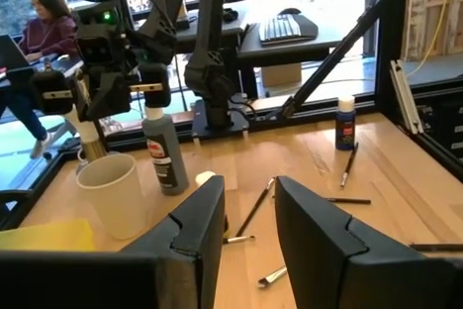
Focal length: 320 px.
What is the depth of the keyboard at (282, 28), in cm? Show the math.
Physical size ≈ 20.5 cm
Opposite edges: (259, 32), (314, 24)
Size in pixels = √((314 − 259)² + (32 − 24)²) = 56 px
Depth = focal length × physical size ÷ size in pixels = 320 × 20.5 ÷ 56 = 117.1 cm
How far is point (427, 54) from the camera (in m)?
2.972
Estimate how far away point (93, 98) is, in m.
0.412
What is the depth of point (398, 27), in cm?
61.2
